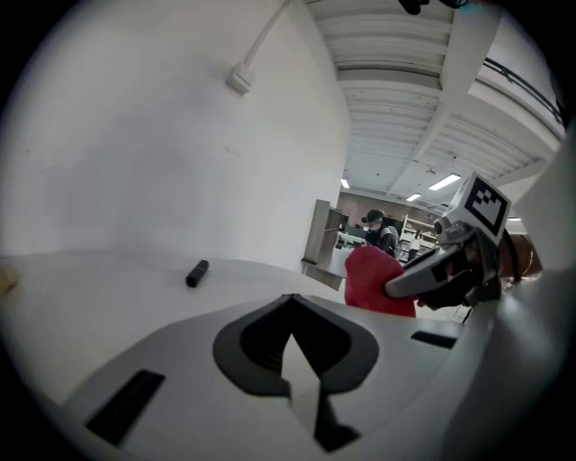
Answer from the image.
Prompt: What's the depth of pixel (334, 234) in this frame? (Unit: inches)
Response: 65.1 in.

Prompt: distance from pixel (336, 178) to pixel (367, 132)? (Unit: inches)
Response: 52.8 in.

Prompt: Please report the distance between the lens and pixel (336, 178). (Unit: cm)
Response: 157.3 cm.

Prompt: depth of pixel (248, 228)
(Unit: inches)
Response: 22.9 in.

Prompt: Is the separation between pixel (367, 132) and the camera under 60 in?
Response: No.

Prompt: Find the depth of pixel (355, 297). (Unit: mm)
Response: 163 mm.

